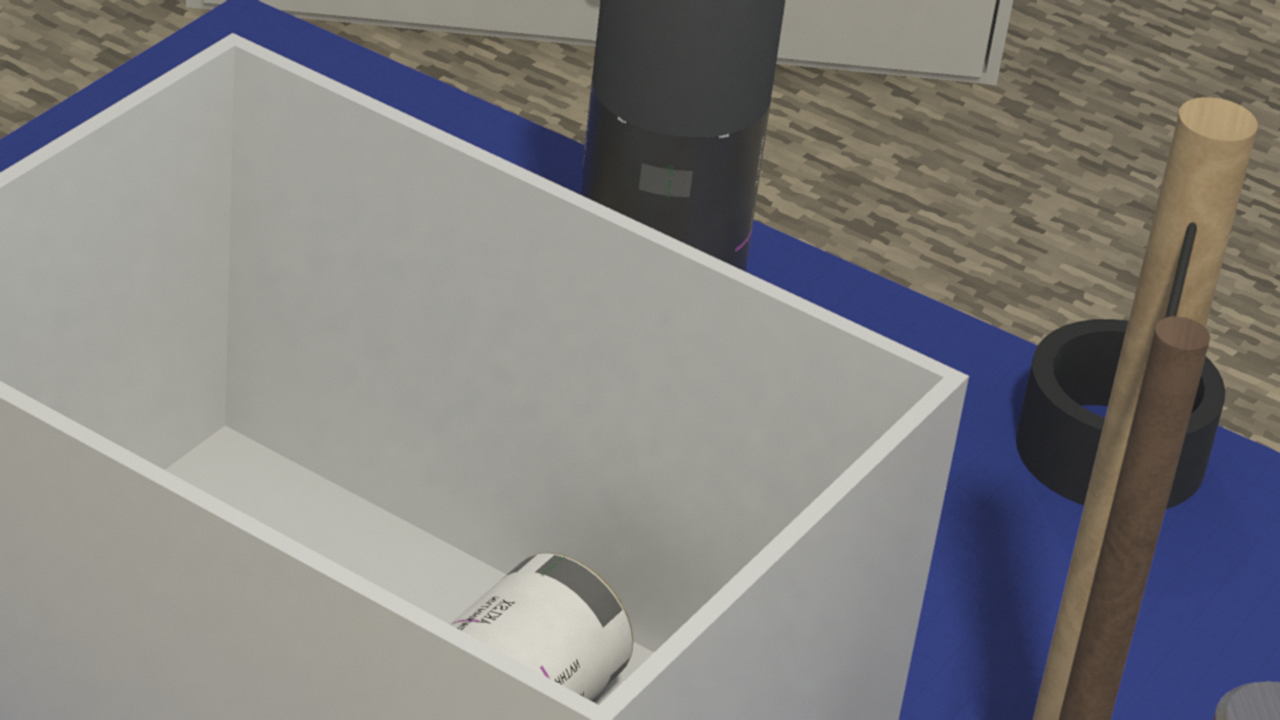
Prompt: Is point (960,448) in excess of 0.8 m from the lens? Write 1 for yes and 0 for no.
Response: 1

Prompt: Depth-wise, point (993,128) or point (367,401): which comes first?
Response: point (367,401)

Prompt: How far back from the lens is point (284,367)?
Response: 1.49 m

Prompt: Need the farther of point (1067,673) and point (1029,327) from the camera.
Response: point (1029,327)

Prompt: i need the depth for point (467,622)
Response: 1.35 m

